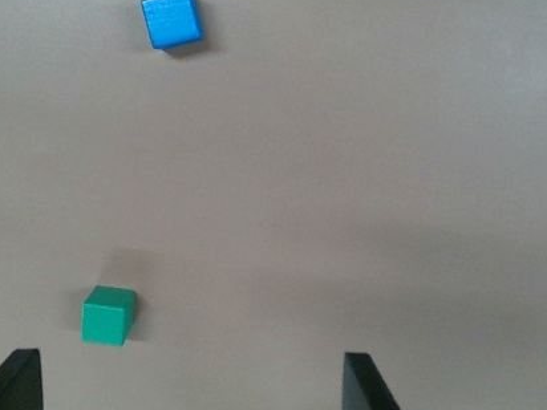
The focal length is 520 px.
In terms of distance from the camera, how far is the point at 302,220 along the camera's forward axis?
0.586 meters

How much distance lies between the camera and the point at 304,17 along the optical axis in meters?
0.538

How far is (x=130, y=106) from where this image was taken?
1.817 ft

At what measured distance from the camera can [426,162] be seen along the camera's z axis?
22.65 inches

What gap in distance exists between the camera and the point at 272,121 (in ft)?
1.841

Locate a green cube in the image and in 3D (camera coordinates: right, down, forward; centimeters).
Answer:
(109, 316), at (-17.7, 12.0, 54.6)

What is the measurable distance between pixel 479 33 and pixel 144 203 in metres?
0.406

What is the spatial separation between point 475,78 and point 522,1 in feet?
0.289

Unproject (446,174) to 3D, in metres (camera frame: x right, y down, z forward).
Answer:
(0.189, -0.034, 0.579)

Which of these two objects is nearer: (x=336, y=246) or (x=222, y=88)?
(x=222, y=88)

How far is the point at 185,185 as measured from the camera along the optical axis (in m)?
0.573

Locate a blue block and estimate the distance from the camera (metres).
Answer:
(171,19), 0.486 metres

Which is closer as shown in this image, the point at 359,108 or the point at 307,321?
the point at 359,108

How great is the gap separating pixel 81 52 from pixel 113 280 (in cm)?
26.2

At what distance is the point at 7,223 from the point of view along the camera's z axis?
0.579m

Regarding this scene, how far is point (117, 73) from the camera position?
0.545 metres

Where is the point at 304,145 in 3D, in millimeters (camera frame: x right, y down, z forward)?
(33, -66, 568)

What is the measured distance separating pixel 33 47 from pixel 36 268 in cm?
25.6
